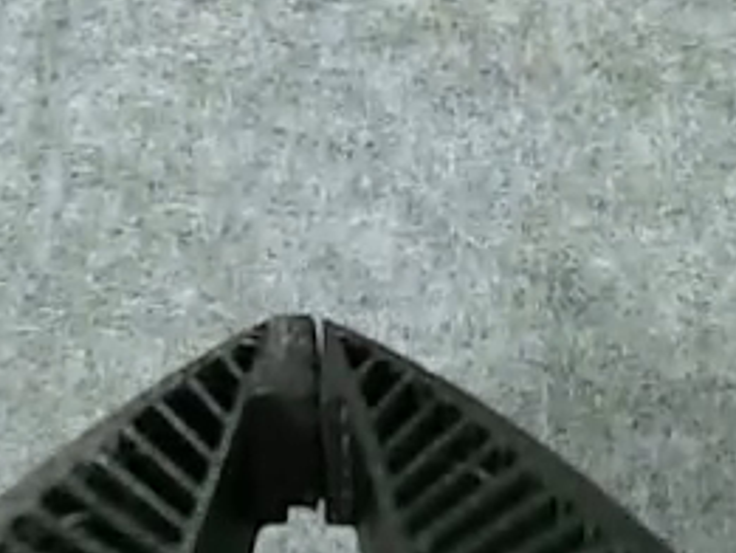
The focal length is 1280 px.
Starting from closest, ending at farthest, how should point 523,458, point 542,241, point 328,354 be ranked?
point 523,458
point 328,354
point 542,241

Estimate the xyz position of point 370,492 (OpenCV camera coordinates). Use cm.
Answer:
(0.0, 1.8, 10.9)

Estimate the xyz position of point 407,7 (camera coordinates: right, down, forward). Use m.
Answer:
(0.006, -0.042, 0.196)

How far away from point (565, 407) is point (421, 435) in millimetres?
62

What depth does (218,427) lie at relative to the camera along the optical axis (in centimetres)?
11.9

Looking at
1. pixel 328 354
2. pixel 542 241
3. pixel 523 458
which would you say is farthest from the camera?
pixel 542 241

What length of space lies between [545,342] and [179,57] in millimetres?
71

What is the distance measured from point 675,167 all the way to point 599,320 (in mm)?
26

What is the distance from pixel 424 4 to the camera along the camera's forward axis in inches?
7.71

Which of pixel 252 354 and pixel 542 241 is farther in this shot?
pixel 542 241

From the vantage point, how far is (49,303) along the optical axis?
0.186 m

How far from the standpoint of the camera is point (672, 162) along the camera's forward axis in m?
0.184

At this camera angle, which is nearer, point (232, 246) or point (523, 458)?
point (523, 458)

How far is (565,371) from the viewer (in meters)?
0.175

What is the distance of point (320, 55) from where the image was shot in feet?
0.639

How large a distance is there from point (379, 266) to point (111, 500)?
0.266 feet

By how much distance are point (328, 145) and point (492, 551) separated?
101 mm

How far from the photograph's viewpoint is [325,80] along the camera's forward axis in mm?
193

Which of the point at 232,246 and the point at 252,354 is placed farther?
the point at 232,246

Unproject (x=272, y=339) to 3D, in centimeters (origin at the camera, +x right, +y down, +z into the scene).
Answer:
(-1.0, 0.6, 13.3)

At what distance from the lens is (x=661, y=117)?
0.186 meters

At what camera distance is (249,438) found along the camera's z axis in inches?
4.79
